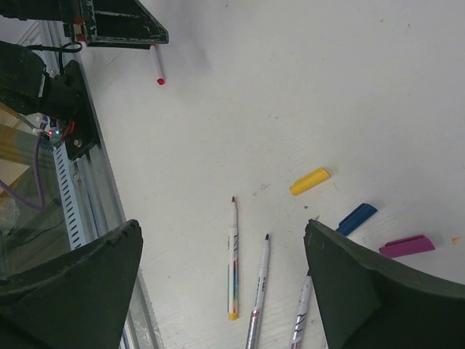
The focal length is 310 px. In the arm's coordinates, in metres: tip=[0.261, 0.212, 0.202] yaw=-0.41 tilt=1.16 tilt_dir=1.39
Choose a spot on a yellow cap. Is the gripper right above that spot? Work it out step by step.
Yellow cap: at (320, 174)
Going straight down, the gripper lands at: (311, 244)
Gap right in the image ≈ 0.016 m
Gap up in the image ≈ 0.069 m
Image right, in the arm's axes = (cos(yaw), sin(yaw)) = (cos(-0.41), sin(-0.41)) = (0.917, -0.399)
Image up, in the arm's axes = (-sin(yaw), cos(yaw)) = (0.399, 0.917)
Move = gap right × image right + gap up × image up = 0.016 × (0.917, -0.399) + 0.069 × (0.399, 0.917) = (0.042, 0.057) m
Goal = tip + move = (0.261, 0.212) + (0.042, 0.057) = (0.303, 0.269) m
Length of the move = √(0.042² + 0.057²) = 0.071 m
Lined up (within 0.02 m)? 0.071 ≥ 0.02, so no
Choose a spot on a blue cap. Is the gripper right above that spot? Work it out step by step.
Blue cap: at (364, 211)
Going straight down, the gripper lands at: (311, 244)
Gap right in the image ≈ 0.053 m
Gap up in the image ≈ 0.029 m
Image right, in the arm's axes = (cos(yaw), sin(yaw)) = (cos(-0.41), sin(-0.41)) = (0.917, -0.399)
Image up, in the arm's axes = (-sin(yaw), cos(yaw)) = (0.399, 0.917)
Move = gap right × image right + gap up × image up = 0.053 × (0.917, -0.399) + 0.029 × (0.399, 0.917) = (0.060, 0.005) m
Goal = tip + move = (0.261, 0.212) + (0.060, 0.005) = (0.321, 0.217) m
Length of the move = √(0.060² + 0.005²) = 0.060 m
Lined up (within 0.02 m)? 0.060 ≥ 0.02, so no
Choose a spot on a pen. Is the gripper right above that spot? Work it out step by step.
Pen: at (233, 228)
Going straight down, the gripper lands at: (311, 244)
Gap right in the image ≈ -0.086 m
Gap up in the image ≈ 0.020 m
Image right, in the arm's axes = (cos(yaw), sin(yaw)) = (cos(-0.41), sin(-0.41)) = (0.917, -0.399)
Image up, in the arm's axes = (-sin(yaw), cos(yaw)) = (0.399, 0.917)
Move = gap right × image right + gap up × image up = -0.086 × (0.917, -0.399) + 0.020 × (0.399, 0.917) = (-0.071, 0.053) m
Goal = tip + move = (0.261, 0.212) + (-0.071, 0.053) = (0.190, 0.265) m
Length of the move = √((-0.071)² + 0.053²) = 0.089 m
Lined up (within 0.02 m)? 0.089 ≥ 0.02, so no
